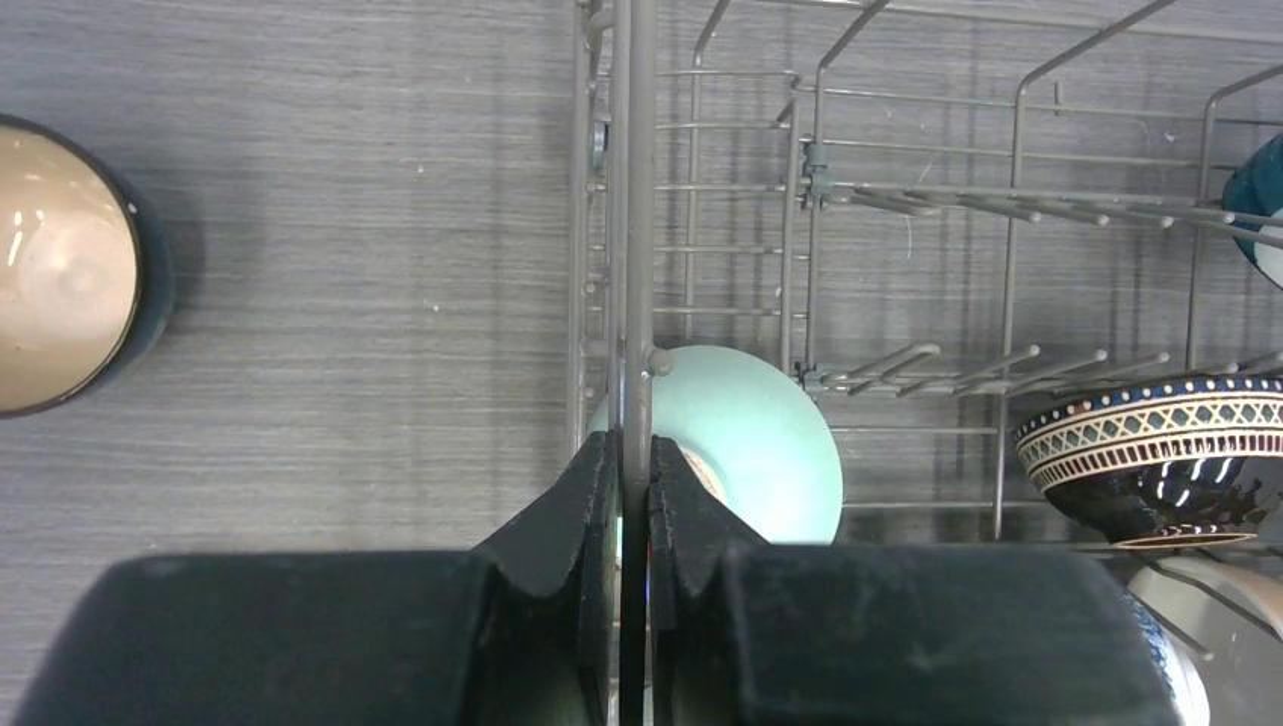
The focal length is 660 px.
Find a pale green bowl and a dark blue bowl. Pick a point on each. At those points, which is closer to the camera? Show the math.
Pale green bowl: pixel (737, 415), depth: about 24.6 cm
Dark blue bowl: pixel (153, 260), depth: about 27.4 cm
Compare the depths: 24.6 < 27.4
Closer: pale green bowl
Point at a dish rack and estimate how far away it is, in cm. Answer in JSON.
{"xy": [804, 167], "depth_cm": 35.8}
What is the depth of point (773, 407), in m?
0.25
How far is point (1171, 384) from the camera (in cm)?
26.9
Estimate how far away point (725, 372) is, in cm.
25.6
